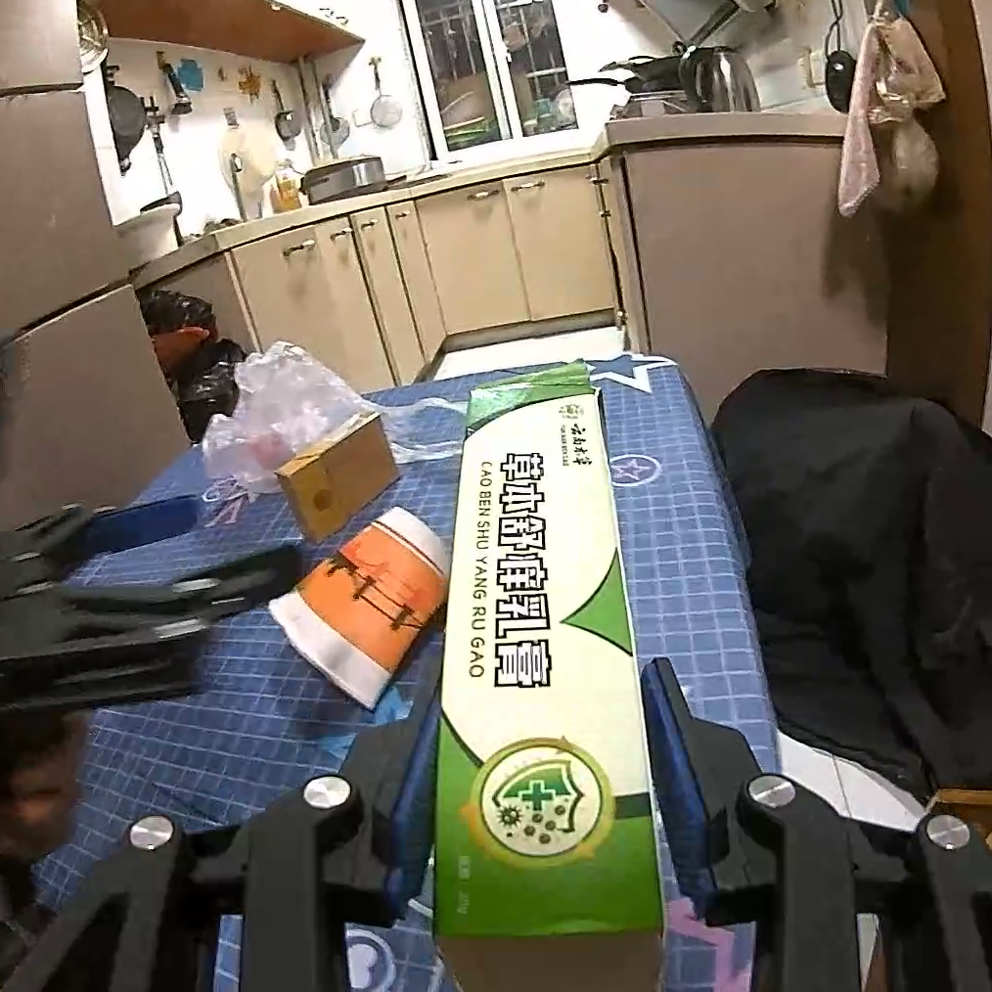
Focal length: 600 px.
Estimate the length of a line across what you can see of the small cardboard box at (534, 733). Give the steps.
Actual size ≈ 3.4 cm
Endpoints: (440, 737), (643, 730)
Size in the image = √((643 - 440)² + (737 - 730)²) = 203 px
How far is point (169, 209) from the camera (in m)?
0.999
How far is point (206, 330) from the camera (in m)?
1.049
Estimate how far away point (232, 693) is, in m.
0.275
